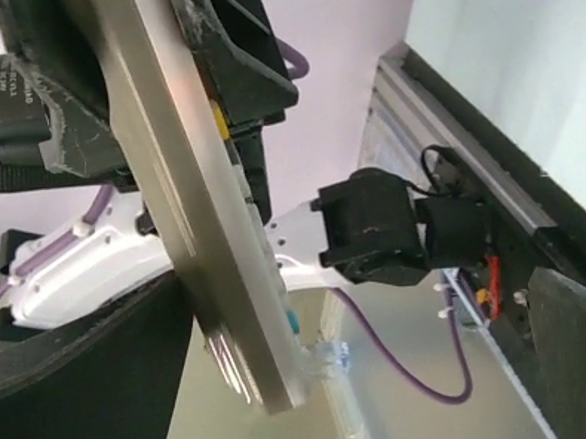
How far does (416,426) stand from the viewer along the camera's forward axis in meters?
0.670

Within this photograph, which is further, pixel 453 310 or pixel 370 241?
pixel 453 310

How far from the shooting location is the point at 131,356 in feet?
0.377

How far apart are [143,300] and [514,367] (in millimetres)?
422

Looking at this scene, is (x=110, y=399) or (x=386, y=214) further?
(x=386, y=214)

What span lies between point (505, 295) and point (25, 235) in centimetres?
39.3

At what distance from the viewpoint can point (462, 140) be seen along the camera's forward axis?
540 mm

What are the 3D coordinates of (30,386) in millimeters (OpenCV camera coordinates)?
(-35, 23, 83)

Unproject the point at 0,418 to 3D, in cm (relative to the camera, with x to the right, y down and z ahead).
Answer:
(-3.6, 2.5, 7.7)

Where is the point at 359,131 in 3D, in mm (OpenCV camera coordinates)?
(91, -119, 781)

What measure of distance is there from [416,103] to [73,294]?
1.310 feet

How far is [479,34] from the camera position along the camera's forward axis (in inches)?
20.06

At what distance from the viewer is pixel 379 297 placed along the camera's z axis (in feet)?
2.534

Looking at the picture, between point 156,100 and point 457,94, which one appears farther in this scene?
point 457,94

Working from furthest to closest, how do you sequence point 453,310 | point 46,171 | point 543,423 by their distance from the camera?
1. point 453,310
2. point 543,423
3. point 46,171

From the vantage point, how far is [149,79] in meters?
0.116

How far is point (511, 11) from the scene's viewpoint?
0.459 meters

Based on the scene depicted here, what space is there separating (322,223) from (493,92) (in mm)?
194

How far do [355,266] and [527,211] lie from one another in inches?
5.78

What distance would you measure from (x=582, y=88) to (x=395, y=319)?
0.407 m

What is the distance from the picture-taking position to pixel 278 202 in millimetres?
835

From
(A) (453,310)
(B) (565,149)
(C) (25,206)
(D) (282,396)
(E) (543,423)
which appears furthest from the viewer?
(C) (25,206)

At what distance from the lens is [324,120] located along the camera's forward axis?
76.2cm
